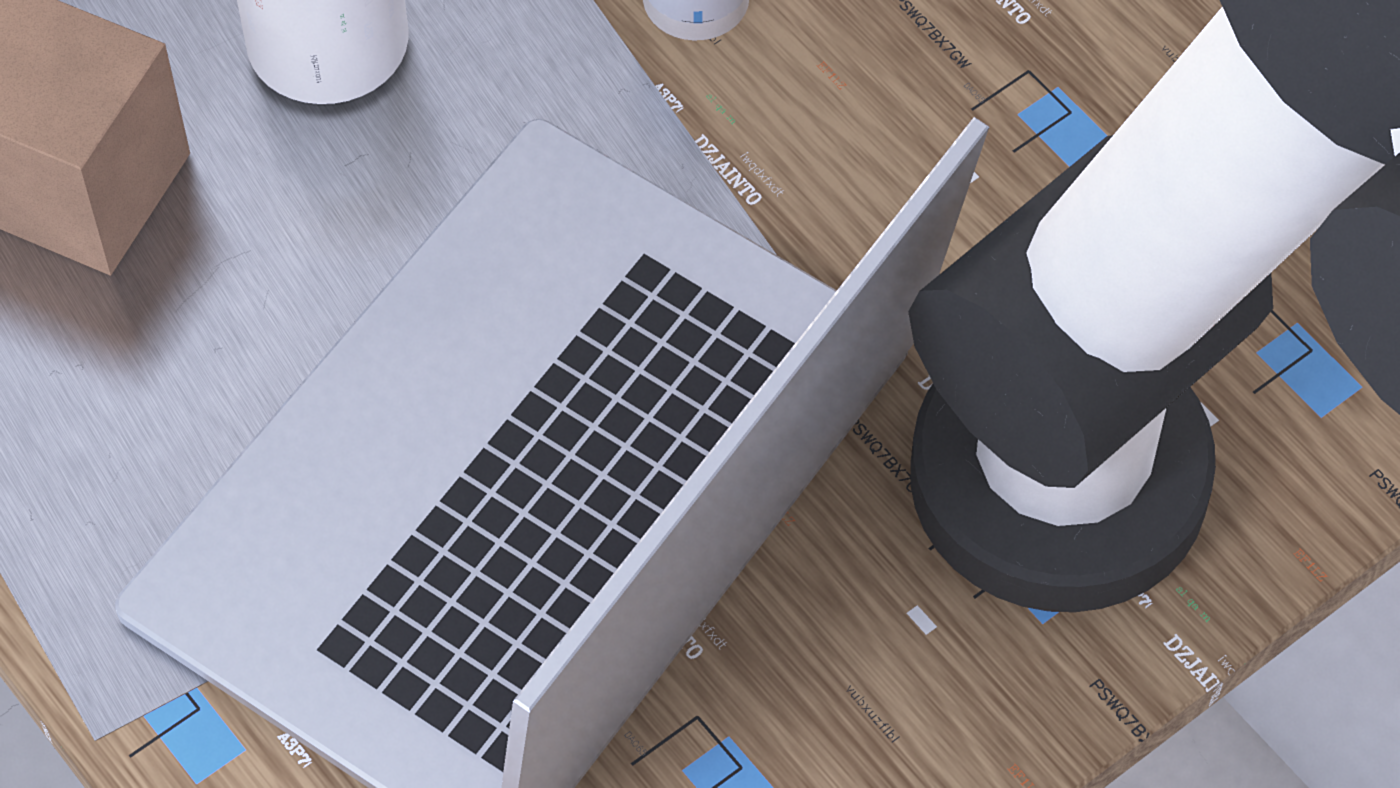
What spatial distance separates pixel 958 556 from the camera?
1.648 metres

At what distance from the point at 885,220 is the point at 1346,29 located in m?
0.629

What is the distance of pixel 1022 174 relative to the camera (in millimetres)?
1776

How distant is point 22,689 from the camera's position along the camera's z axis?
1636mm

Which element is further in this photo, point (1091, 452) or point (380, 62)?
point (380, 62)

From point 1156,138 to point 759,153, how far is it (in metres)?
0.468

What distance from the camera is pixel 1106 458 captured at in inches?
60.28

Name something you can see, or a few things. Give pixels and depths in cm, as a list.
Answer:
- laptop (530, 470): 167.7 cm

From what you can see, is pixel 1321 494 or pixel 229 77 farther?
pixel 229 77

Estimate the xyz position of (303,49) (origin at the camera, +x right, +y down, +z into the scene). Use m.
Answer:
(-0.197, -0.171, 1.747)

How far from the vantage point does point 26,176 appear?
5.556 feet

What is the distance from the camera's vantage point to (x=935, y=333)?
60.69 inches

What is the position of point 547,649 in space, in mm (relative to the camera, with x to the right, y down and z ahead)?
(-71, 119, 1630)

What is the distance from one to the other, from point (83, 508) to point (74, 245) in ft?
0.457

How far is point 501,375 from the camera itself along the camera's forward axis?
1703 millimetres

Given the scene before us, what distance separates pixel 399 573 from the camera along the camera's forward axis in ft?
5.412

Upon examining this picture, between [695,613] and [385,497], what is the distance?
0.542 ft

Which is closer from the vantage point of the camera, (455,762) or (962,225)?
(455,762)
